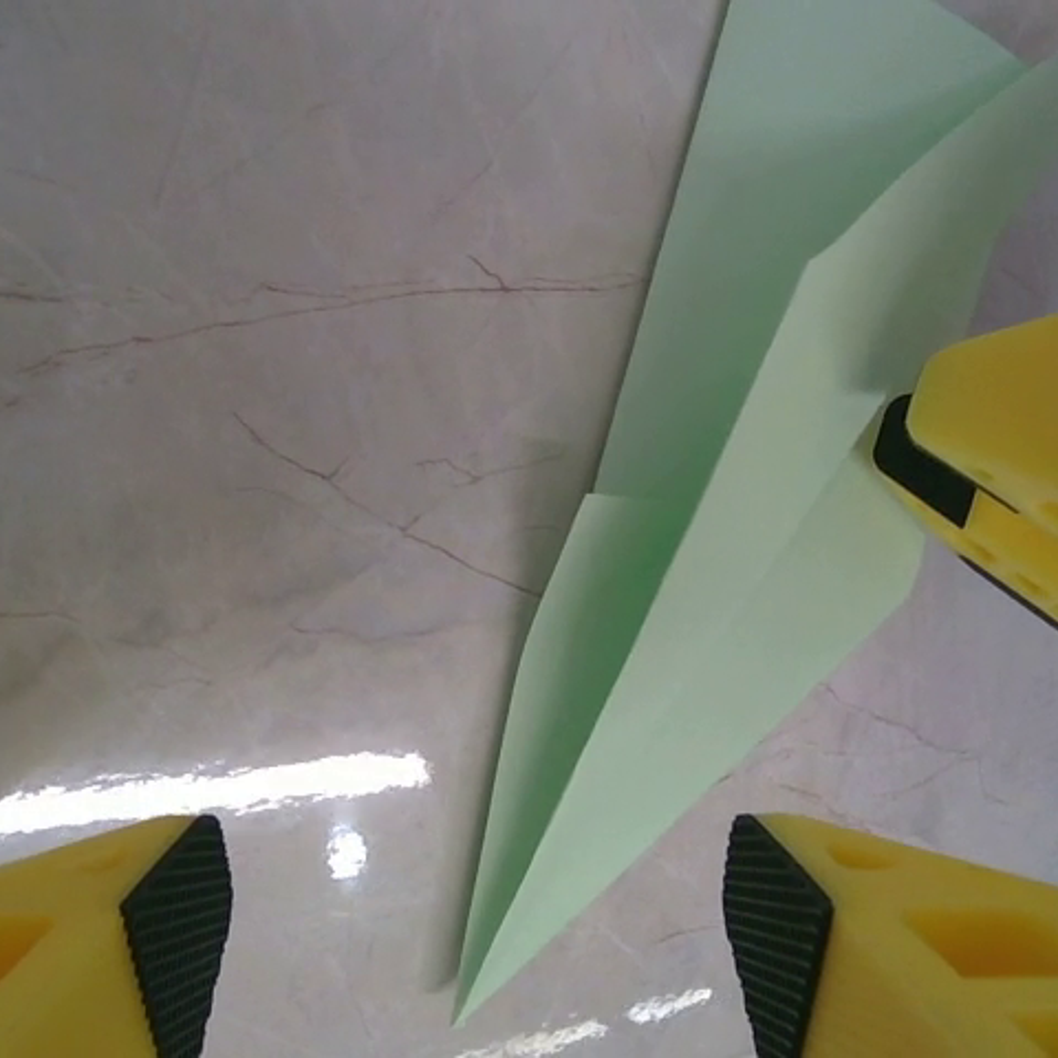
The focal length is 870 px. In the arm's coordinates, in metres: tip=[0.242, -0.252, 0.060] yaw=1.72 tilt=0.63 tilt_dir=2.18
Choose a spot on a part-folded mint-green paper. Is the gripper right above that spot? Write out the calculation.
Part-folded mint-green paper: pixel (869, 142)
Spot straight below the gripper: (313, 724)
Gap right in the picture ~ 0.116 m
Gap up in the picture ~ 0.095 m
Picture right, in the arm's axes = (cos(yaw), sin(yaw)) = (cos(1.72), sin(1.72)) = (-0.149, 0.989)
Picture up, in the arm's axes = (-sin(yaw), cos(yaw)) = (-0.989, -0.149)
Move = gap right * picture right + gap up * picture up = 0.116 * (-0.149, 0.989) + 0.095 * (-0.989, -0.149) = (-0.111, 0.101) m
Goal = tip + move = (0.242, -0.252) + (-0.111, 0.101) = (0.131, -0.151) m
Length of the move = sqrt((-0.111)**2 + 0.101**2) = 0.150 m
Lined up (within 0.02 m)? 0.150 >= 0.02, so no
